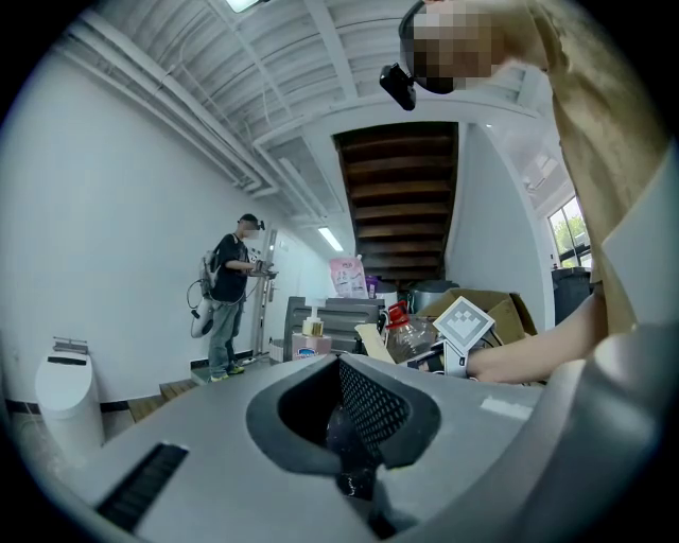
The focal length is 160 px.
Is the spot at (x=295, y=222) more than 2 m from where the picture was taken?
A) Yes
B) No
A)
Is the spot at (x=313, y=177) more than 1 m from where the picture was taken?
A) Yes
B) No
A)
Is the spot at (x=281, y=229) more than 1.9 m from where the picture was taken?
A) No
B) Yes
B)
